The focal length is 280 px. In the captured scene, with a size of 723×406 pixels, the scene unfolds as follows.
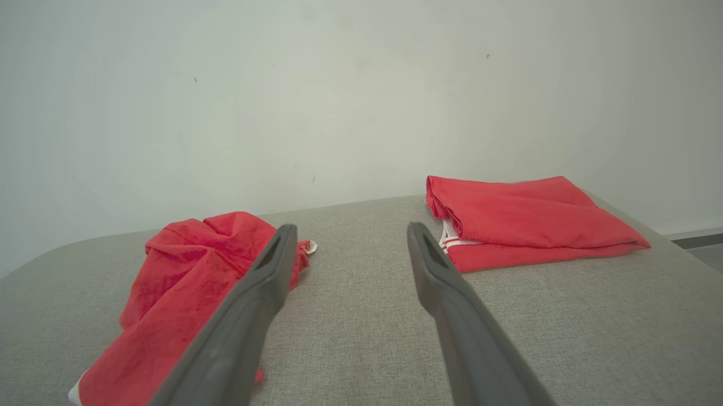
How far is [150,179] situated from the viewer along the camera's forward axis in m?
0.646

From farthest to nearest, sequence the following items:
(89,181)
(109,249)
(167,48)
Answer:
1. (89,181)
2. (167,48)
3. (109,249)

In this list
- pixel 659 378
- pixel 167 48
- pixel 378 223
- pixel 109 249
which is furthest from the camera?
pixel 167 48

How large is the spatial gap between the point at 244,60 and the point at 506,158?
58.7cm

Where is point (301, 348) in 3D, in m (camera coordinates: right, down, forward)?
(-0.054, 0.109, 0.241)

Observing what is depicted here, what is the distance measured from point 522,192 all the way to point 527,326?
8.09 inches

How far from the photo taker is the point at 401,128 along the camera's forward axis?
1.926 feet

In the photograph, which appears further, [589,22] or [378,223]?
[589,22]

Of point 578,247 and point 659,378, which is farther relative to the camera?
point 578,247

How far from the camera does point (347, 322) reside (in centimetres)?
25.8

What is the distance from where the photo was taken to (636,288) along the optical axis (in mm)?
249

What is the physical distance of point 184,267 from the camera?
22.9 centimetres

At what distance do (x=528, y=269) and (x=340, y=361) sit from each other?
21.1 centimetres

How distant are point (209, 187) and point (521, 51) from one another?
0.727 m

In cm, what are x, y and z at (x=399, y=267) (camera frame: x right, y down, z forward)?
(4.0, 4.8, 31.3)

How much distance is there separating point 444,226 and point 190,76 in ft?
1.886

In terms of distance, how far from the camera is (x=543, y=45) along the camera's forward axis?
1.677 ft

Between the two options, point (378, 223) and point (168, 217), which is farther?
point (168, 217)

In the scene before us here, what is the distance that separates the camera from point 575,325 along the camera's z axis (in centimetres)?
22.7

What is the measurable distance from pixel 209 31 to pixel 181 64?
89mm

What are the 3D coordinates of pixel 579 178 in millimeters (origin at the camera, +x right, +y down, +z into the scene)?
(503, -109, 631)

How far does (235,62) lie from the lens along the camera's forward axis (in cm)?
53.0

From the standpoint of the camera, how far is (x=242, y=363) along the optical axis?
6.4 cm
